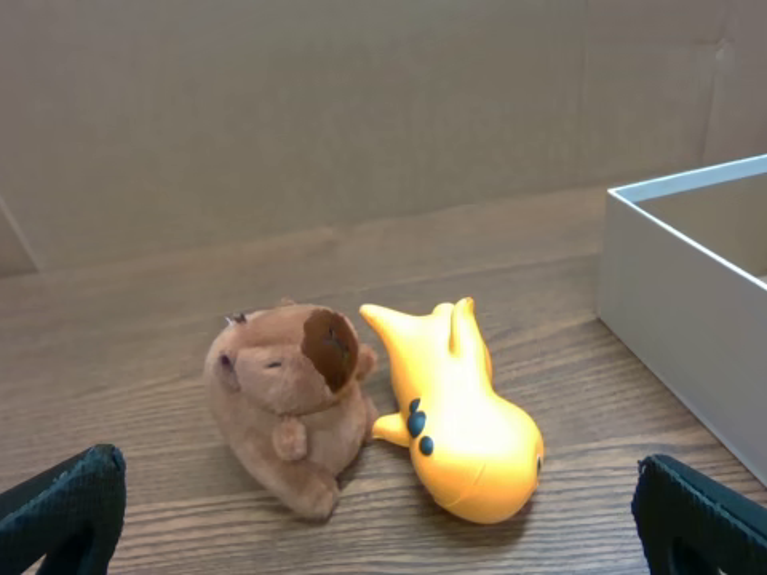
1. Measured from the gripper fingertips, where does the brown plush animal sit? Use mm and the camera axes x right, y down, z forward, and give x, y, z.
(-44, 0, 150)
2. Report the 3D vector pointing from the gripper's fingertips to the yellow toy. Axes: x right, y down, z forward. Units: mm.
(38, 32, 143)
